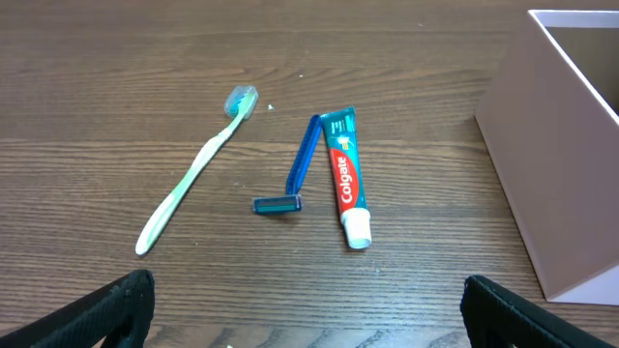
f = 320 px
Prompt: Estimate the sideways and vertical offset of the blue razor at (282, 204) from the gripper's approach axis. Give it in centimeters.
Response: left by 2.1 cm and down by 5.4 cm

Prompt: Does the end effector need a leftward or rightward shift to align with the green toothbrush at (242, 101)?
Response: left

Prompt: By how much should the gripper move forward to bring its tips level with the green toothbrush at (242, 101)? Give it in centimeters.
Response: 24.3 cm

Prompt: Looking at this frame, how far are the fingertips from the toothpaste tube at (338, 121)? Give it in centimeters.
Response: 21.8 cm

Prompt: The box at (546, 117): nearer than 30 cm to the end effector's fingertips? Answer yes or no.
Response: yes

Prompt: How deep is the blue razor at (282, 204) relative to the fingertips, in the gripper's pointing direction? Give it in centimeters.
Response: 13.5 cm

